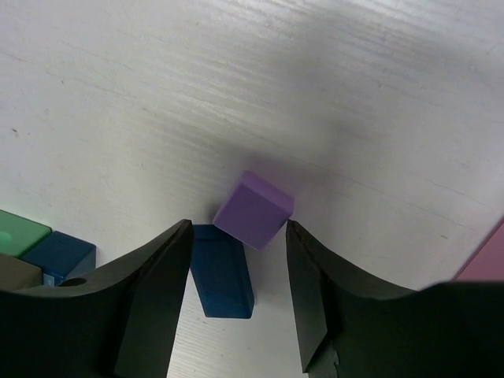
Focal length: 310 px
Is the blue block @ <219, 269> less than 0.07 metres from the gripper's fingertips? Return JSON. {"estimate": true}
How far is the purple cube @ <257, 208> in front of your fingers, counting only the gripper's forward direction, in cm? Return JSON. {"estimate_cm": 0.6}
